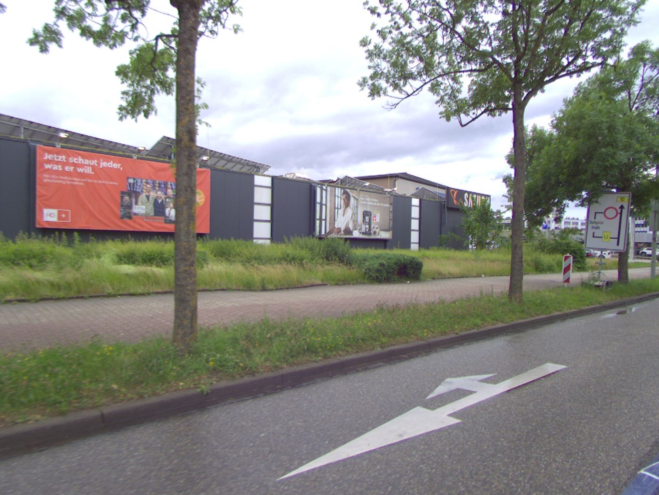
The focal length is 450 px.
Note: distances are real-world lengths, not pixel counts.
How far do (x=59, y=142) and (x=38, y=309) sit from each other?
41.6 feet

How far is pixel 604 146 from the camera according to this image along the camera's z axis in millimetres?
15189

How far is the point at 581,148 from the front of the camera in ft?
54.6

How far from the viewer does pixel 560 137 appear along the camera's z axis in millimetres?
19754

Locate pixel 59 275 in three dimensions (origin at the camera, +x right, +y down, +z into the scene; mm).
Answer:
(-6147, 617, 9696)

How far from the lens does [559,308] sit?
1146 cm

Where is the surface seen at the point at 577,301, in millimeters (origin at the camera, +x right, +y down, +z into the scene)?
(6690, 1394, 12640)

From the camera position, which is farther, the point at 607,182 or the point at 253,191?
the point at 253,191

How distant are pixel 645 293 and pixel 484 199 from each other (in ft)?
66.2

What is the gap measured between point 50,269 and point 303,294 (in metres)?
6.20

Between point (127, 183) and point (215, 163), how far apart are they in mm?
7455

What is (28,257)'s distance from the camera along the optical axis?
36.8 feet

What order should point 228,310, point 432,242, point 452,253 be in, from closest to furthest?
point 228,310
point 452,253
point 432,242

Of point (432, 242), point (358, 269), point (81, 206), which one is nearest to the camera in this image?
point (358, 269)

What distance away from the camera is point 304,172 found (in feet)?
111

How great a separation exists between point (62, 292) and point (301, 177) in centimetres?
1992

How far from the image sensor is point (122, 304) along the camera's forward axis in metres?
8.90

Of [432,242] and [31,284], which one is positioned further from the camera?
[432,242]

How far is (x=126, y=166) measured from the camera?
19.7 metres

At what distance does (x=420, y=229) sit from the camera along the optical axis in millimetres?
37901

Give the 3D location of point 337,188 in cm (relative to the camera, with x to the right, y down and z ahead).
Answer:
(51, -378, 2976)

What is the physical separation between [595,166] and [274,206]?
53.3 ft

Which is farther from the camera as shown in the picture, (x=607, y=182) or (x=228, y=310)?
(x=607, y=182)
